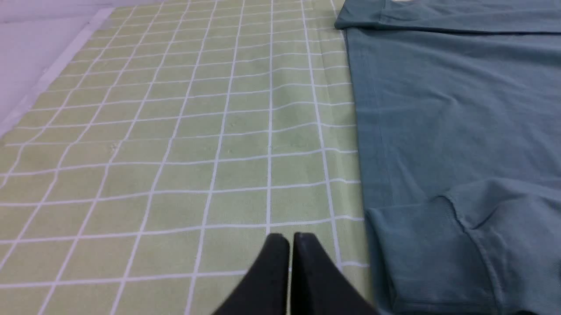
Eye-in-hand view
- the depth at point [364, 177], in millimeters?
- about 321 mm
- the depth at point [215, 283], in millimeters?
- about 260 mm
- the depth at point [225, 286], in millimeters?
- about 258 mm
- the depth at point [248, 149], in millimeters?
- about 364 mm
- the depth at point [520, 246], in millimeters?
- about 235 mm
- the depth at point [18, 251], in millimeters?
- about 297 mm
